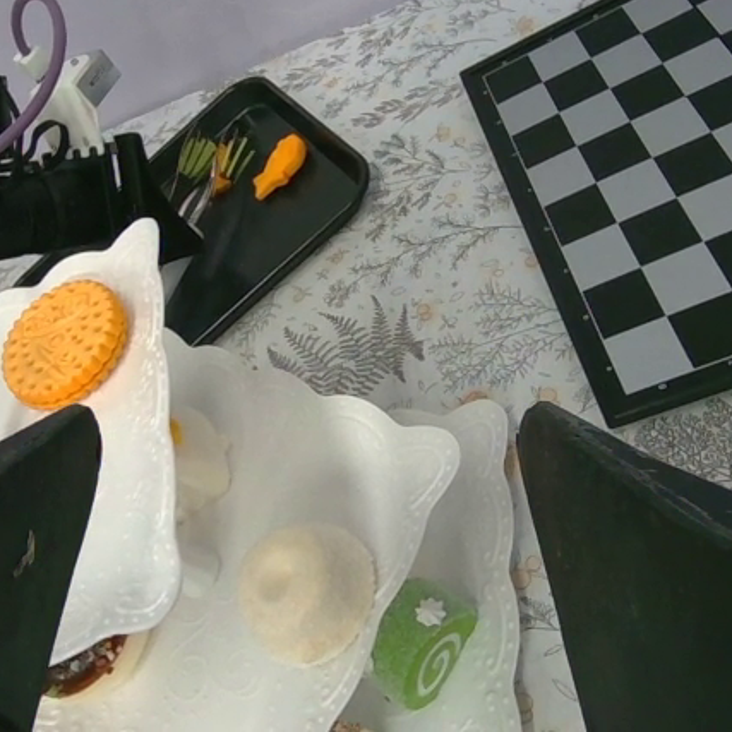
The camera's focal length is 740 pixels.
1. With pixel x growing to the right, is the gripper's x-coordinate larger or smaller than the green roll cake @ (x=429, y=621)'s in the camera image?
smaller
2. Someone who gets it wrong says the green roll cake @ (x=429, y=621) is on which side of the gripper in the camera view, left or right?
left
